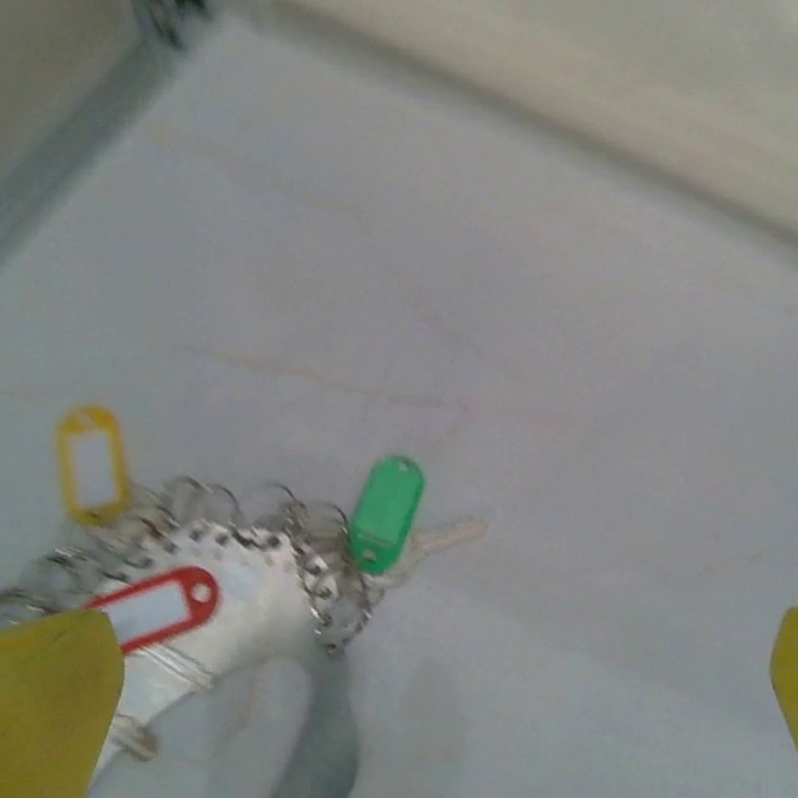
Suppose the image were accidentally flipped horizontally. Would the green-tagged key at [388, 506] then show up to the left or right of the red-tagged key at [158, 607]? Left
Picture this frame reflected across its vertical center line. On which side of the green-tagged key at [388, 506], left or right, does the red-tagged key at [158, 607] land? Right
